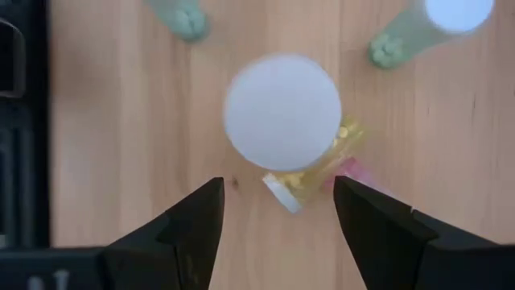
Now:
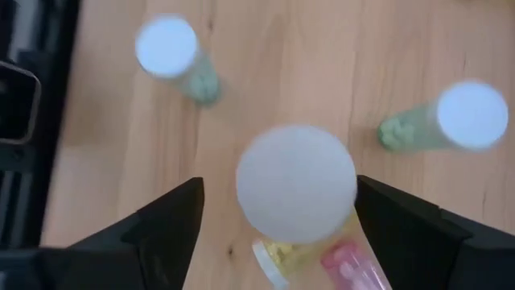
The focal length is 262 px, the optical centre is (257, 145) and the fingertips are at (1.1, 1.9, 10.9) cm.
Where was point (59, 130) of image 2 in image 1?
[48, 85]
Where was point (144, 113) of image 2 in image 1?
[133, 58]
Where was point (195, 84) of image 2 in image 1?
[181, 18]
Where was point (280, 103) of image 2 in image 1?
[268, 33]
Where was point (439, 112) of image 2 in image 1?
[426, 2]
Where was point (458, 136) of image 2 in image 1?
[447, 22]
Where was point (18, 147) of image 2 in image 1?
[12, 102]
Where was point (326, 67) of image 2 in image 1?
out of view
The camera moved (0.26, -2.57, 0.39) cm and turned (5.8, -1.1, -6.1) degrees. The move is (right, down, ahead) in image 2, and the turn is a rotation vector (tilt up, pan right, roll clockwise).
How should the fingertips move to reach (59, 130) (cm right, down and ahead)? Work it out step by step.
In image 1: (48, 85)
Lens distortion: small
Corrected for the turn = (48, 85) rotated by (-5.8, 1.1, 6.1) degrees = (66, 92)
Disparity in y = 92 − 130 = -38 px
Pixels from centre = 92 − 145 = -53 px
Depth = (focal length × move down − pixels from centre × move ahead) / disparity = (262 × (-2.57) − (-53) × 0.39) / (-38) = (-673.34 − (-20.67)) / (-38) = -652.67 / (-38) = 17.2 cm
Right of the camera ≈ -13.2 cm
Down from the camera ≈ -1.0 cm
Offset = (right, down, depth) − fingertips = (-13.2, -1.0, 17.2) − (1.1, 1.9, 10.9) = (-14.3, -2.9, 6.3) cm
Between the fingers? no
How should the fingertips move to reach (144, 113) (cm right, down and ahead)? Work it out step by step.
In image 1: (133, 58)
Lens distortion: small
Corrected for the turn = (133, 58) rotated by (-5.8, 1.1, 6.1) degrees = (151, 75)
Disparity in y = 75 − 113 = -38 px
Pixels from centre = 75 − 145 = -70 px
Depth = (focal length × move down − pixels from centre × move ahead) / disparity = (262 × (-2.57) − (-70) × 0.39) / (-38) = (-673.34 − (-27.3)) / (-38) = -646.04 / (-38) = 17.0 cm
Right of the camera = (x − centre x) × depth / focal length = (144 − 257) × 17.0 / 262 = -7.3 cm
Down from the camera = (y − centre y) × depth / focal length = (113 − 145) × 17.0 / 262 = -2.1 cm
Offset = (right, down, depth) − fingertips = (-7.3, -2.1, 17.0) − (1.1, 1.9, 10.9) = (-8.4, -4.0, 6.1) cm
Between the fingers? no
